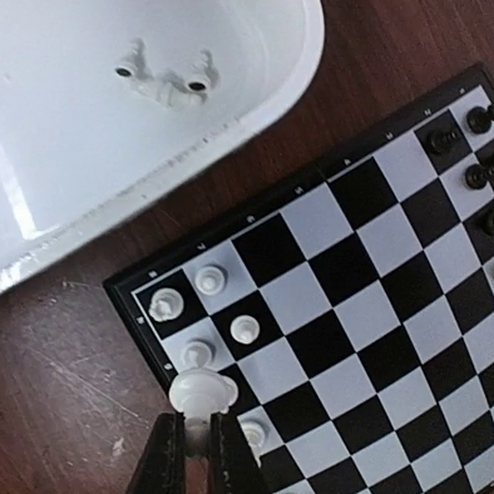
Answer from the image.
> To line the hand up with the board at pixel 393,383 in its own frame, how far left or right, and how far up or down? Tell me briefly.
Go 0.120 m to the right and 0.098 m down.
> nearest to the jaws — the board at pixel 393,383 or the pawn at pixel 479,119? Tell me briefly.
It's the board that's closer.
